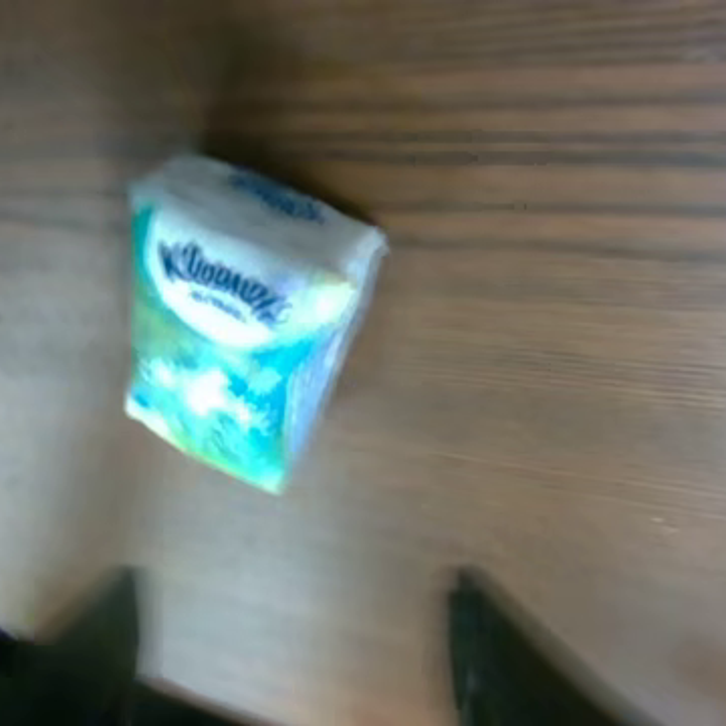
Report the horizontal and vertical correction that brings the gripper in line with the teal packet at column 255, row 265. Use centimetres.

left 0.6, then up 3.7

